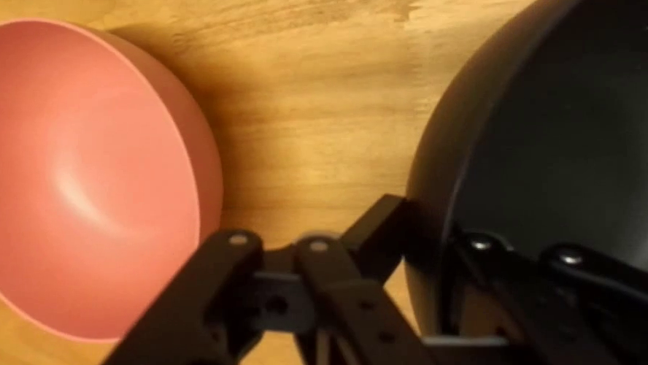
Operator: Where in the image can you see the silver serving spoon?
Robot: This photo doesn't show any silver serving spoon.
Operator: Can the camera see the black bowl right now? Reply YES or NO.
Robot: YES
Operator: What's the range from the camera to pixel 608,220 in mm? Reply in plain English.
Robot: 199 mm, roughly.
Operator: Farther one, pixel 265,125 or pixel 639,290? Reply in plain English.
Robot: Pixel 265,125 is more distant.
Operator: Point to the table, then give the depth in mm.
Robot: 302,83, 279 mm
